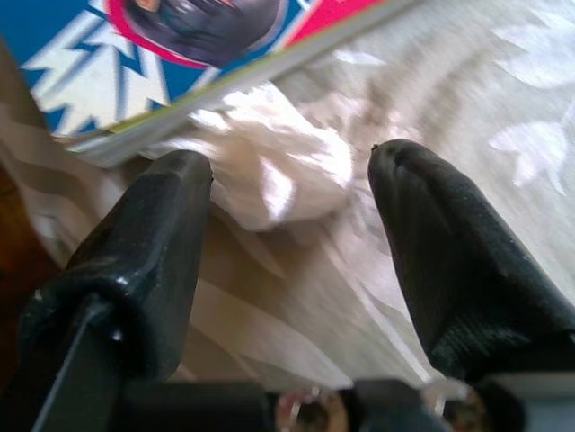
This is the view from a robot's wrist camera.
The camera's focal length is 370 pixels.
**Question:** How do the surface at 422,130 and the surface at 392,256 compare, which is closer to the camera?
**Answer:** The closer one is the surface at 392,256.

**Question:** Along the viewing direction, how far away is the crumpled white tissue at 260,180?
**Answer:** The crumpled white tissue at 260,180 sits about 4.0 inches away.

**Question:** distance camera the surface at 169,29
**Answer:** Roughly 3.9 inches from the viewpoint.

**Question:** Find the depth of the surface at 114,77.
**Answer:** Looks like 3.7 inches.

